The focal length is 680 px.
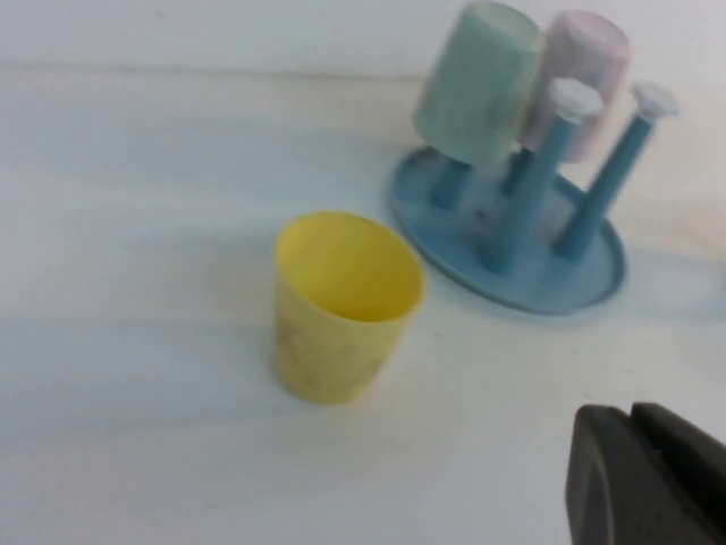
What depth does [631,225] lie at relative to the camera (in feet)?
1.937

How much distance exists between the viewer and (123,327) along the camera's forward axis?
15.24 inches

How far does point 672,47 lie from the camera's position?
0.767m

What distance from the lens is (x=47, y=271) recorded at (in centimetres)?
39.9

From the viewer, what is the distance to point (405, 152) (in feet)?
1.883

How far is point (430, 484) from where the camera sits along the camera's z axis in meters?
0.370

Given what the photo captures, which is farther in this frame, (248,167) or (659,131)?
(659,131)

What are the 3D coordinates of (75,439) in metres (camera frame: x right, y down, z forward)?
(-0.138, 0.077, 0.337)

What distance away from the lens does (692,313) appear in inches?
20.84

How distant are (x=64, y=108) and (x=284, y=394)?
27.7cm

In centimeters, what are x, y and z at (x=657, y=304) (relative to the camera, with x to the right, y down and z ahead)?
(22.8, 1.8, 52.6)

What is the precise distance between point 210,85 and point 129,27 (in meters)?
0.073

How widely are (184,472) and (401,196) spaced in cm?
27.5

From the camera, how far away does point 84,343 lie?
0.374 metres

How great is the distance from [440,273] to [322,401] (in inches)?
5.96

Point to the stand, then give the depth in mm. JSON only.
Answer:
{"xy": [532, 285], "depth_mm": 502}

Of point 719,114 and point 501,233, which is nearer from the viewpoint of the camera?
point 501,233

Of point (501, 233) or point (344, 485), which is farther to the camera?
point (501, 233)
